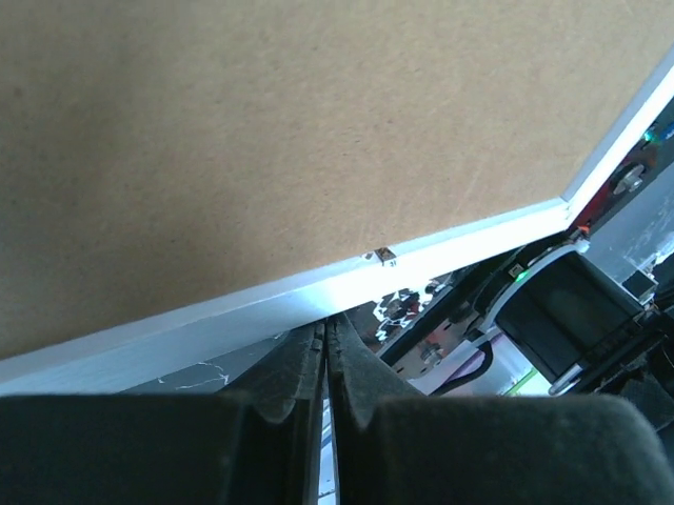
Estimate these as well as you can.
1. Please report the distance between the lens and the surface at (274,116).
A. 0.082 m B. 0.139 m
A
2. How distant is the surface at (358,91) from the surface at (182,170)?
A. 0.021 m B. 0.036 m
B
3. I'd like the distance from the camera to the surface at (432,325).
A. 0.274 m B. 0.537 m C. 0.140 m
A
4. How much distance separates the camera from the surface at (358,91)?
A. 0.056 m B. 0.087 m C. 0.137 m D. 0.215 m
B
5. Find the distance between the surface at (460,327) and the surface at (33,304).
A. 0.565 m B. 0.260 m C. 2.657 m D. 1.225 m
B
6. Camera-wise, the surface at (603,483) or the surface at (460,327), which is closer?
A. the surface at (460,327) B. the surface at (603,483)
B
7. Give me the range from the camera to the surface at (182,170).
A. 0.010 m B. 0.040 m C. 0.080 m D. 0.020 m
C
